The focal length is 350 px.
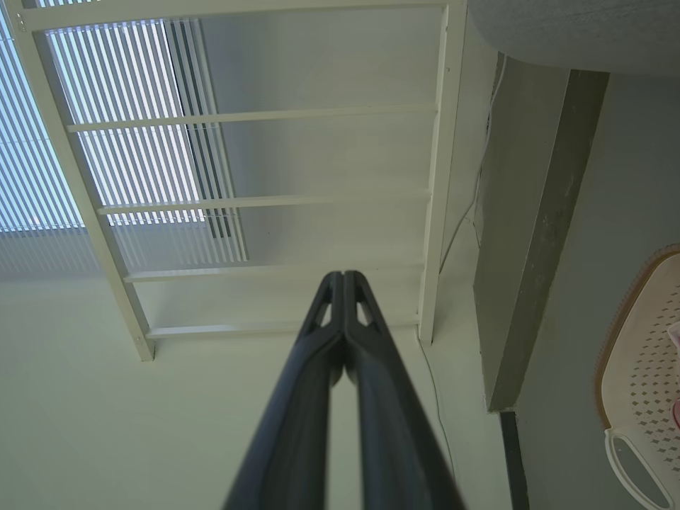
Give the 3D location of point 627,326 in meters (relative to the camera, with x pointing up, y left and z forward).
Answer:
(-0.089, -0.355, 0.427)

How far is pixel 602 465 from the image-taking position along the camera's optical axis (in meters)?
0.655

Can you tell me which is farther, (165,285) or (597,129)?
(165,285)

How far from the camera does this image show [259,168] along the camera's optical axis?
102.7cm

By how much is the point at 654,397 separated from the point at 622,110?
0.447 m

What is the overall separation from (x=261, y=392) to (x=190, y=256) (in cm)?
48.3

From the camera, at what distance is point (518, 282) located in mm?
803

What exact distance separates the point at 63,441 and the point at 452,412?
1.160m

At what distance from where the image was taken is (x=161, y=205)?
3.031 feet

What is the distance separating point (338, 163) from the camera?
1042 mm

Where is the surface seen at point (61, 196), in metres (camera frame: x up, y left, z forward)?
(0.192, 0.912, 1.092)

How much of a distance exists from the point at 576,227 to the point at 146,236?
3.727 ft

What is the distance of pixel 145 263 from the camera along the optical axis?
3.636 ft

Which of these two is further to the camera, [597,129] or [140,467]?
[140,467]

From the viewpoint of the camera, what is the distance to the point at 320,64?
89.9 centimetres

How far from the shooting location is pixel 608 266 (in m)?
0.628

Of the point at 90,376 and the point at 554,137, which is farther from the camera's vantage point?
the point at 90,376

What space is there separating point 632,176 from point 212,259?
1.063 meters

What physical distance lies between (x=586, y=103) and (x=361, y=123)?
542mm

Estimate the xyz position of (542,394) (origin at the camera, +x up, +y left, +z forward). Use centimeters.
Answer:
(-34.6, -49.8, 85.8)

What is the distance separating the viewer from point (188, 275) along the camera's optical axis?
3.497 ft
